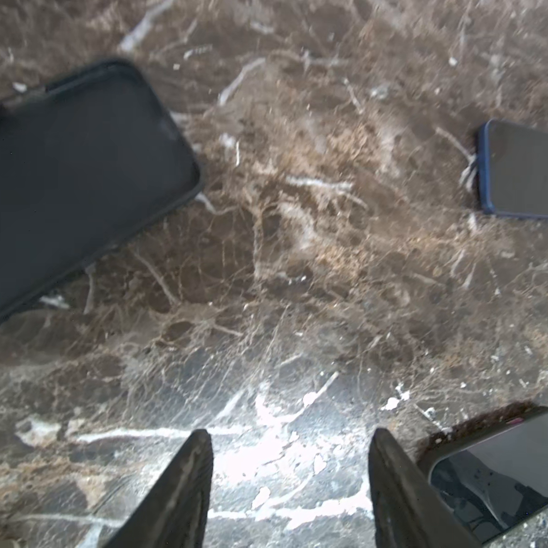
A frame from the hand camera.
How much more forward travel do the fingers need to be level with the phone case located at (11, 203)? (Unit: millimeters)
80 millimeters.
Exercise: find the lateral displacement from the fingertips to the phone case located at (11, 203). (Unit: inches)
Left 4.9 inches.
